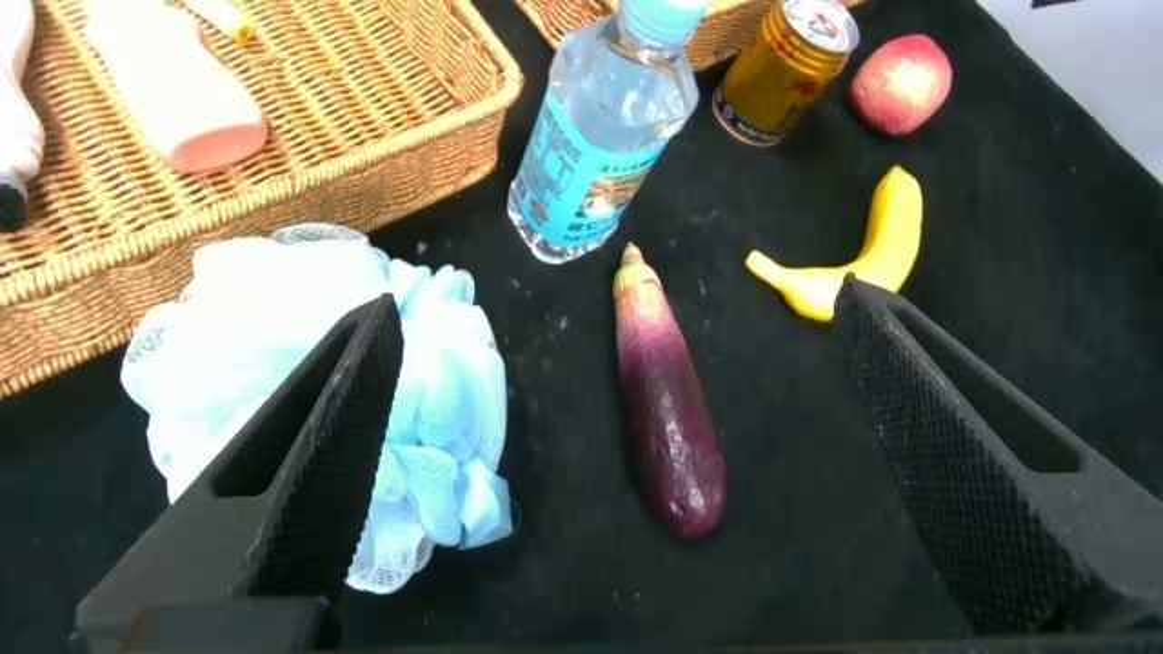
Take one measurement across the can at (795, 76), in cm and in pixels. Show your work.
Actual size: about 6.1 cm
Opposite edges: (753, 41), (818, 96)
Apparent size = sqrt((818 - 753)^2 + (96 - 41)^2) = 85 px
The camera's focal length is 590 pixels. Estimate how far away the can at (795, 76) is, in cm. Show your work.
Distance = focal length * actual size / apparent size = 590 * 6.1 / 85 = 42.3 cm
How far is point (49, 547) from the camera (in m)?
0.230
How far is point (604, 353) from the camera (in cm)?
33.7
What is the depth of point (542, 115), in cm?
28.5
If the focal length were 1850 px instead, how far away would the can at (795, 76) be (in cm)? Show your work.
Distance = focal length * actual size / apparent size = 1850 * 6.1 / 85 = 132.8 cm
